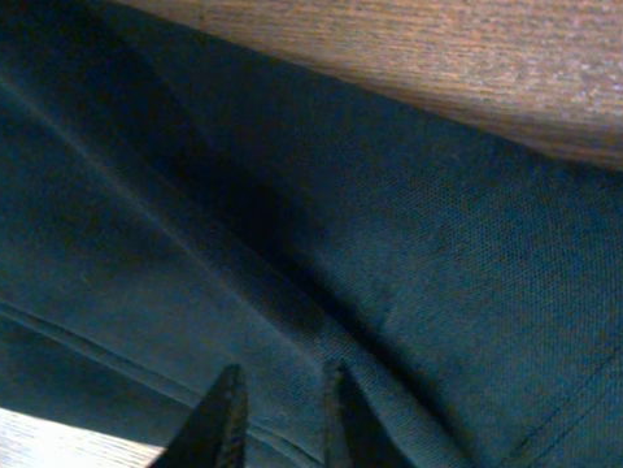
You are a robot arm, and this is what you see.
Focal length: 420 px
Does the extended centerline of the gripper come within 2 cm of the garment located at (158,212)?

no

